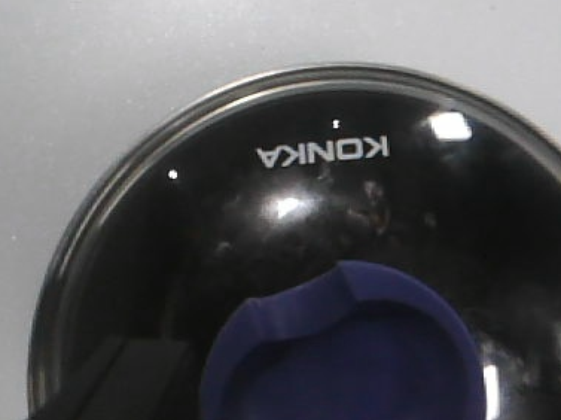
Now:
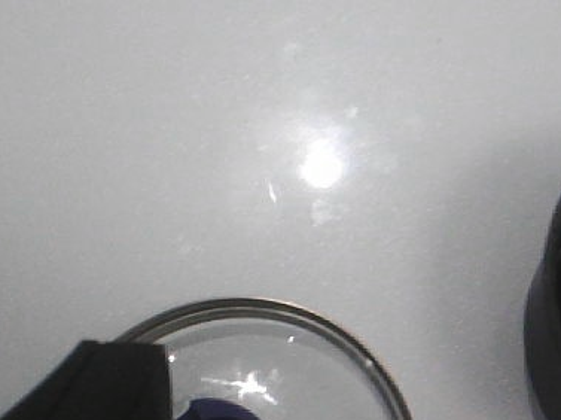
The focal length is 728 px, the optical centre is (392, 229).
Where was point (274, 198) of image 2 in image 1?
out of view
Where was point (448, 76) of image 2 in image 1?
[15, 14]
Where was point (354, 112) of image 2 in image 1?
out of view
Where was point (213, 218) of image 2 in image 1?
out of view
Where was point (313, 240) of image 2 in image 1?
out of view
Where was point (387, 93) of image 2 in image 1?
out of view
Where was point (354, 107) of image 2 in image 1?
out of view
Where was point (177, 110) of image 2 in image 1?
out of view
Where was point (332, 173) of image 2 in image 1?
out of view
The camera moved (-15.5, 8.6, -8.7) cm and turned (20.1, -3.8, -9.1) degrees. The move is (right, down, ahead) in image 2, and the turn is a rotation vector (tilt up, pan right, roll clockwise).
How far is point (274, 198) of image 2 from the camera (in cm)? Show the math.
In image 1: out of view, so can't triangulate
Depth ≈ 37.7 cm
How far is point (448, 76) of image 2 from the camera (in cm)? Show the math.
In image 1: (15, 14)
Lens distortion: small
Corrected for the turn = (15, 14) rotated by (-20.1, 3.8, 9.1) degrees = (107, 228)
Disparity in x = 107 - 448 = -341 px
Pixels from centre = 107 - 392 = -285 px
Depth = (focal length * move right - pixels from centre * move ahead) / disparity = (728 * (-15.5) - (-285) * (-8.7)) / (-341) = (-11284 - 2479.5) / (-341) = -13763.5 / (-341) = 40.4 cm
